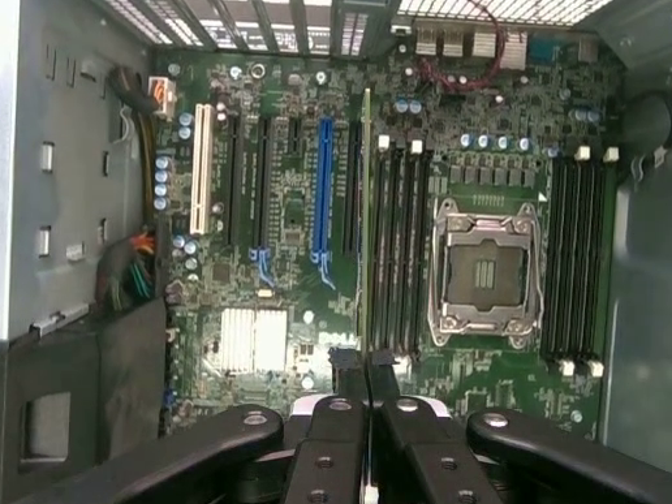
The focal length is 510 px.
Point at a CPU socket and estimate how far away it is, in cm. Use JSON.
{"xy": [486, 292], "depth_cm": 35.6}
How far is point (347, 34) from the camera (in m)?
0.294
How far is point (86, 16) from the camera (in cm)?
25.6
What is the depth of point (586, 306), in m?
0.360
